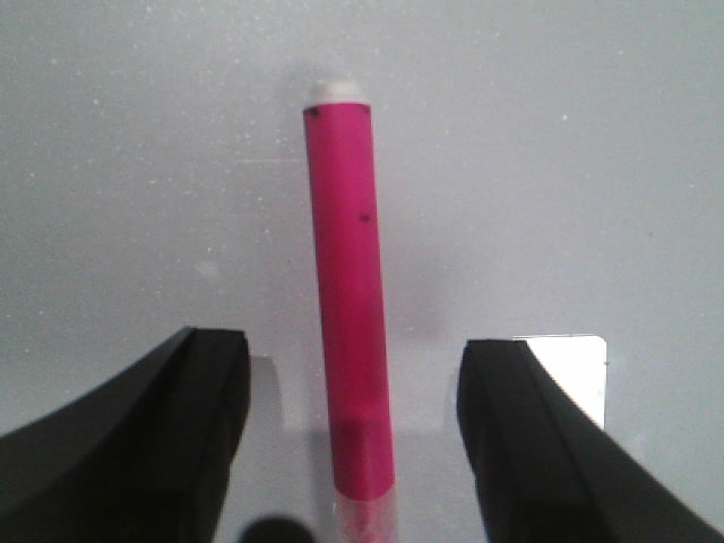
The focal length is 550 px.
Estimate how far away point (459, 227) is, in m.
0.143
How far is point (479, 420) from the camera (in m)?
0.099
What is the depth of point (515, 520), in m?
0.075
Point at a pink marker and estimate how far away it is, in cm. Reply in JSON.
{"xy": [337, 118], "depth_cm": 12.3}
